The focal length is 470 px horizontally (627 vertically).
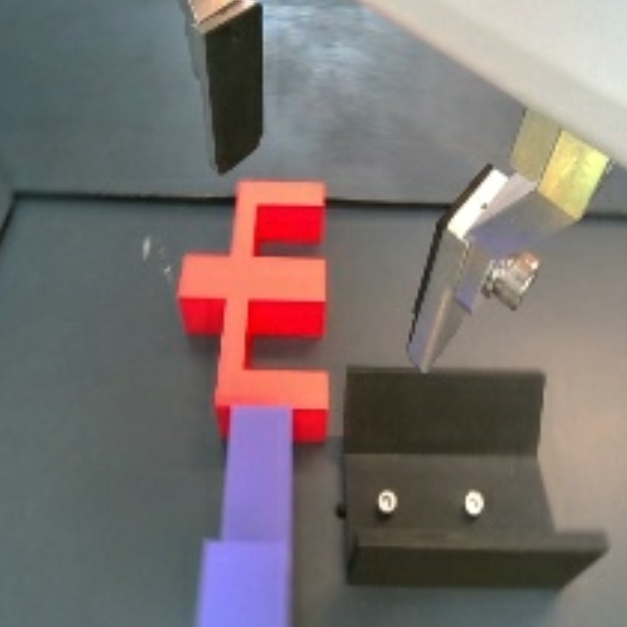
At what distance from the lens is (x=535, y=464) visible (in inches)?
11.37

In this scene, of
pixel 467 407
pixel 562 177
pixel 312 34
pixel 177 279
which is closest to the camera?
pixel 562 177

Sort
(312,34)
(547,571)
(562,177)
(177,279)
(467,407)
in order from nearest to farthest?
(562,177) < (547,571) < (467,407) < (177,279) < (312,34)

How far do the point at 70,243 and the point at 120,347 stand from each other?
0.10 metres

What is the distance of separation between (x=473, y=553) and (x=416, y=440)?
0.07 meters

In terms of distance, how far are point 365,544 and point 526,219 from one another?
0.15m

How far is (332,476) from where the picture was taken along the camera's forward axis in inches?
11.28

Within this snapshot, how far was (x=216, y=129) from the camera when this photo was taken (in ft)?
0.53

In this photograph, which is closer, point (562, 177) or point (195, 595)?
point (562, 177)

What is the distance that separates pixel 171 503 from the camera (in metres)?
0.27

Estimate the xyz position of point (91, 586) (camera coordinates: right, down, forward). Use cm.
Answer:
(-12.2, 11.3, 24.8)

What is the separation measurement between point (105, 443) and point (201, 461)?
6.3cm

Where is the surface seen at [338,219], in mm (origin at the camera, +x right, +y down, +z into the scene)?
(21, -59, 397)

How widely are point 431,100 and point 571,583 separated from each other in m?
0.28

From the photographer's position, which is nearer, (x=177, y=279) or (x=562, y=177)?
(x=562, y=177)

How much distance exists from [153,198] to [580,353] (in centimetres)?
34.8

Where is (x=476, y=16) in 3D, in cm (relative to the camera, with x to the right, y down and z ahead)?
(2.2, -3.1, 6.5)

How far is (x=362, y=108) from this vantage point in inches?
15.32

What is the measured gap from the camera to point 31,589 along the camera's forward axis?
245 mm

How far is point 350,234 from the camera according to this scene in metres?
0.39

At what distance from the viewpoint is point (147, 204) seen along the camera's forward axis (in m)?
0.40

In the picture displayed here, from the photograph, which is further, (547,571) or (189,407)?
(189,407)

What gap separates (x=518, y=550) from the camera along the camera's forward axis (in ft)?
0.73
